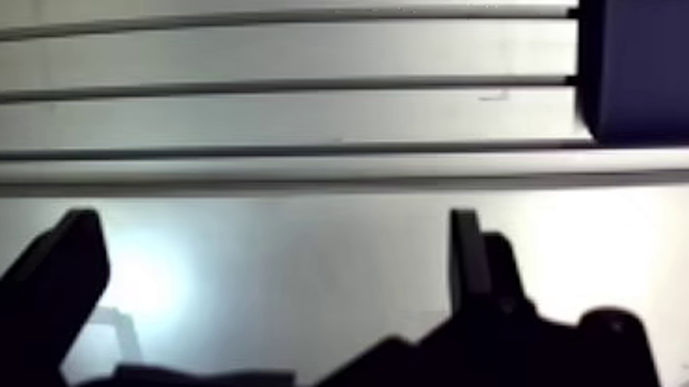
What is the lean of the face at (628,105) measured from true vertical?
~88 degrees.
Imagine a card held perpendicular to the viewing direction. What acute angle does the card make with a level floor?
~25 degrees.
